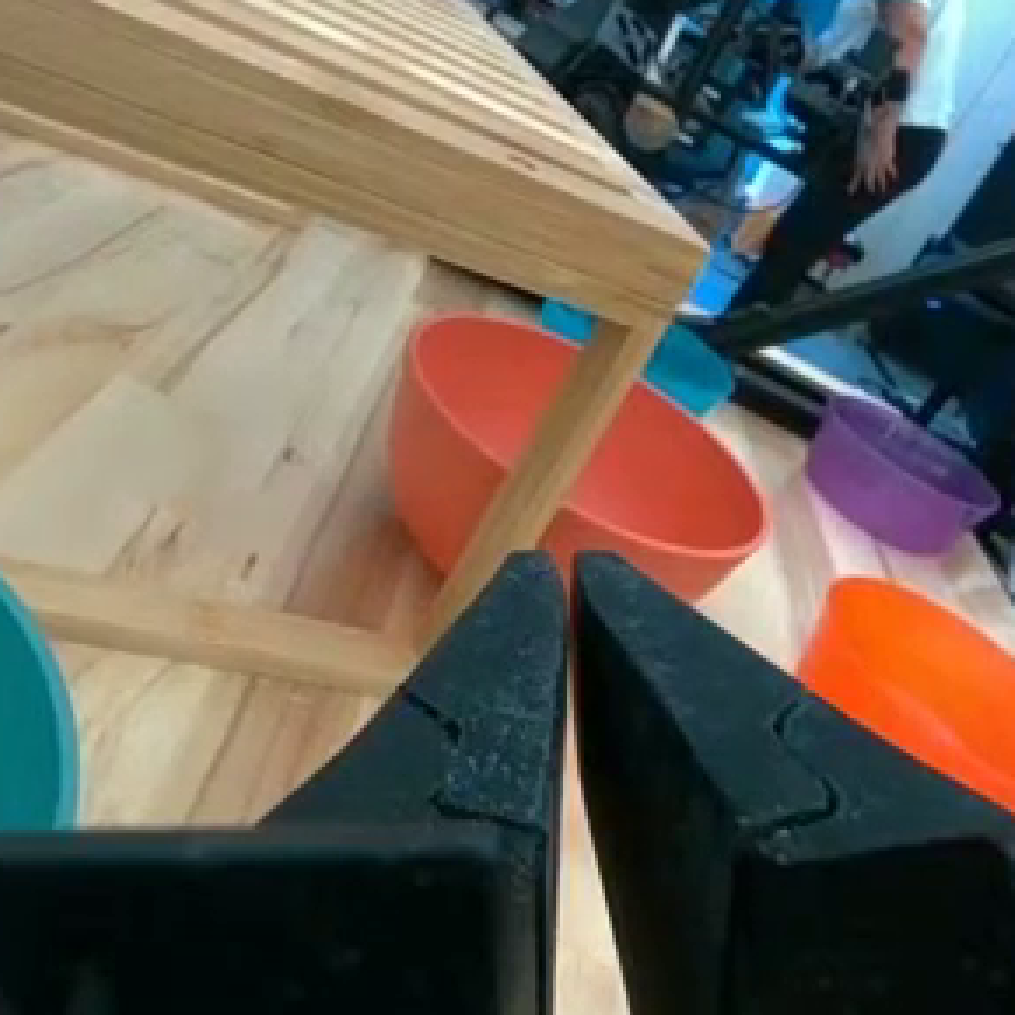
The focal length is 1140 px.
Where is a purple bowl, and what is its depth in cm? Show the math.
Pixel: (897, 481)
Opposite edges: (820, 430), (968, 529)
Size in pixels = √((968 - 820)² + (529 - 430)²) = 178 px
True size ≈ 10.9 cm
Depth = focal length × true size / size in pixels = 1140 × 10.9 / 178 = 69.8 cm
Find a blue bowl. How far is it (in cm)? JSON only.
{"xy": [705, 376], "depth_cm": 75.5}
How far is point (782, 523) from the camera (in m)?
0.662
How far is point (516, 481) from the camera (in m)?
0.339
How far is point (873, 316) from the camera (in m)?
0.789
